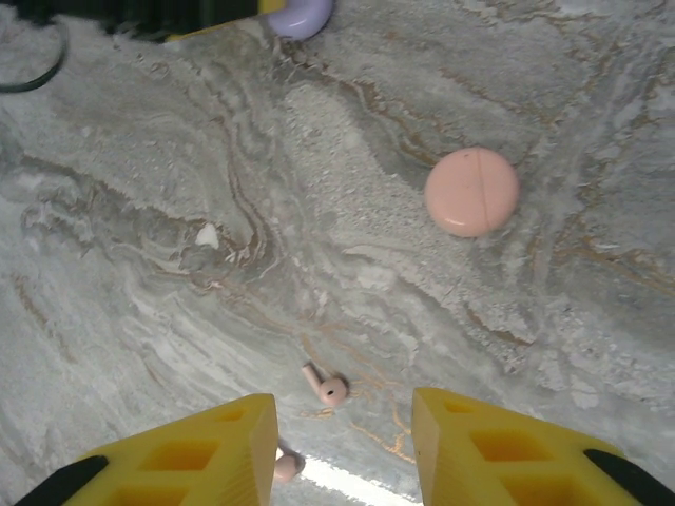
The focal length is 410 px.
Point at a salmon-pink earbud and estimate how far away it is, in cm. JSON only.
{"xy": [327, 386], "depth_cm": 25.0}
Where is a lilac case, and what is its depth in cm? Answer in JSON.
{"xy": [301, 15], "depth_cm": 27.9}
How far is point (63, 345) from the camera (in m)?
0.349
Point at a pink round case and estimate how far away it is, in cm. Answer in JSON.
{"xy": [471, 191], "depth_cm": 21.8}
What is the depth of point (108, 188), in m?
0.353
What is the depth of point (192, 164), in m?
0.321
